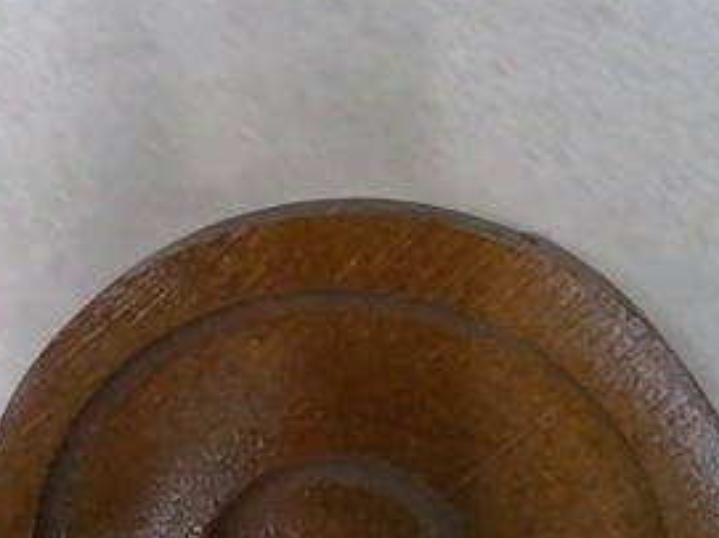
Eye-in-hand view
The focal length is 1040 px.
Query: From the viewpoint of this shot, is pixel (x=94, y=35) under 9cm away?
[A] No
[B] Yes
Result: [A] No
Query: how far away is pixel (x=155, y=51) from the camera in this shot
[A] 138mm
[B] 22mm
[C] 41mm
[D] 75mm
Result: [A] 138mm
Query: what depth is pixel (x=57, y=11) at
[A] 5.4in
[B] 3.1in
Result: [A] 5.4in
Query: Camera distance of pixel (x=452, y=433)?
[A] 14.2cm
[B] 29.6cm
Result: [A] 14.2cm
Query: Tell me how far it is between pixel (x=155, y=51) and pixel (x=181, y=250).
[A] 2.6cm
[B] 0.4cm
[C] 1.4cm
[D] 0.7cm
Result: [A] 2.6cm
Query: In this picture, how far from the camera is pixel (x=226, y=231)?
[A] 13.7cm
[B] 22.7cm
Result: [A] 13.7cm
